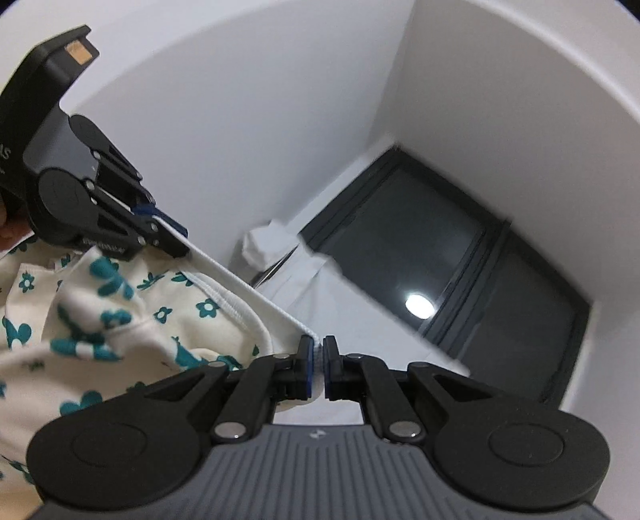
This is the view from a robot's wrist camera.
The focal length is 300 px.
> Find the distance between the point at 534,346 and the camera. Roughly is fine. Write numbers in words.
one hundred eight centimetres
> The point at 291,245 is how far from the camera? Roughly is fine. Write numbers in words.
one hundred three centimetres
> Estimate the true distance between the point at 534,346 and the point at 296,108. Roughly is fine. Write numbers in words.
one hundred thirty-five centimetres
> Distance between the point at 564,259 and the point at 291,245 please
Roughly is fine. Write numbers in words.
one hundred thirty-one centimetres
> I need the actual distance from the point at 398,299 to the point at 374,83, not the on-screen one. Roughly is fine. Write numbers in words.
eighty-one centimetres
> How far from the camera would you say the point at 564,259 is? Roughly is fine. Write numbers in words.
one hundred twelve centimetres
> Please report the distance between the lens and the point at 296,108. Roughly is fine. Write numbers in words.
seventy-three centimetres
> Tell me if the point at 398,299 is nearer to the camera than 180 centimetres. Reply YES or NO.
YES
